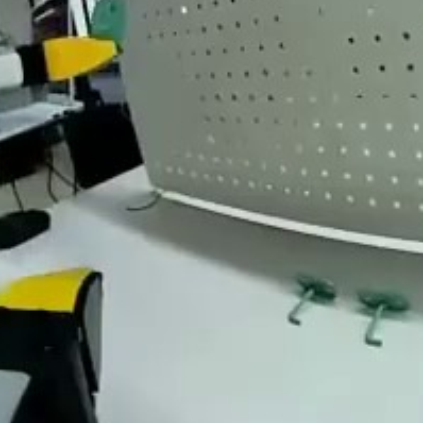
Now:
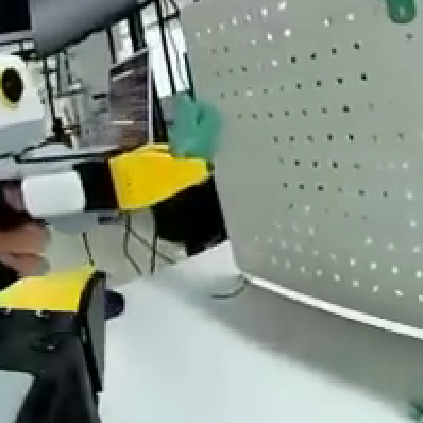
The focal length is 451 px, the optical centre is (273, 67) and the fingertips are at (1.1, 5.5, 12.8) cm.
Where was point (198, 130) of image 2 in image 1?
[111, 17]
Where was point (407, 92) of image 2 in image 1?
[309, 33]
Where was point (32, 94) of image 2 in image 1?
out of view
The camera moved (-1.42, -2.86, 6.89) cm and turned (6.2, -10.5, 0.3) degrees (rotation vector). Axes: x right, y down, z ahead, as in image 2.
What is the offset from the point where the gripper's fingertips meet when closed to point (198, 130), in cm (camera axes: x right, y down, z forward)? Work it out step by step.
Same point in image 1: (111, 17)
Lens distortion: too large to triangulate
Depth by eye: about 22.5 cm
Right of the camera = (x - centre x) * depth / focal length = (198 - 273) * 22.5 / 451 = -3.7 cm
Down from the camera = (y - centre y) * depth / focal length = (130 - 67) * 22.5 / 451 = 3.1 cm
Offset = (right, down, depth) - fingertips = (-3.7, 3.1, 22.5) - (1.1, 5.5, 12.8) = (-4.8, -2.4, 9.7) cm
Between the fingers? no
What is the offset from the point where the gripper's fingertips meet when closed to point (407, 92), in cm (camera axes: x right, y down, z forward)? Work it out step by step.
Same point in image 1: (309, 33)
Lens distortion: too large to triangulate
Depth by eye: about 34.4 cm
Right of the camera: about 10.5 cm
Down from the camera: about 1.9 cm
Offset = (right, down, depth) - fingertips = (10.5, 1.9, 34.4) - (1.1, 5.5, 12.8) = (9.4, -3.6, 21.6) cm
Between the fingers? no
